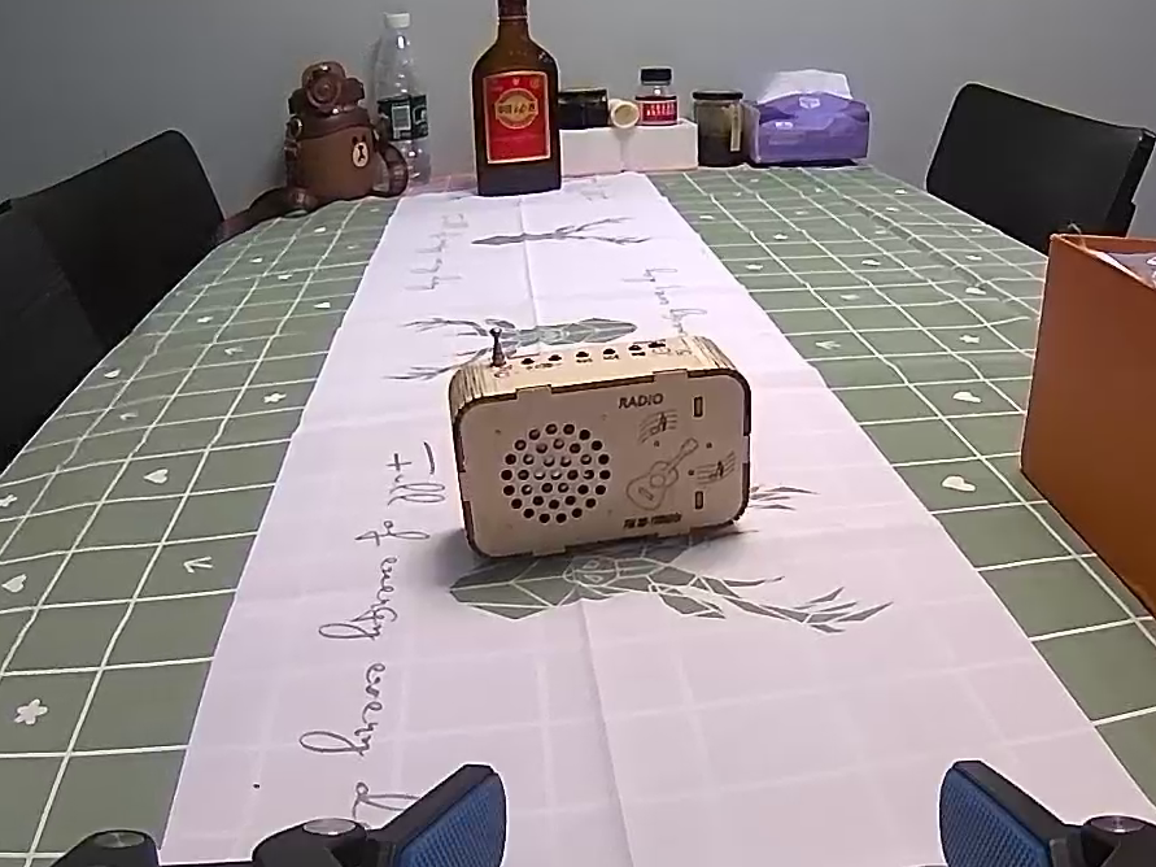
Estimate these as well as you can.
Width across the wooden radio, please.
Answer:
Approx. 3.0 inches
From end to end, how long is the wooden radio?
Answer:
Approx. 4.4 inches
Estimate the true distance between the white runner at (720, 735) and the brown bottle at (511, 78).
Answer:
Approx. 35.3 inches
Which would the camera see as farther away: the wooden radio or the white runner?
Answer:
The wooden radio
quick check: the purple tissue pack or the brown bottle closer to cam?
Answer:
The brown bottle
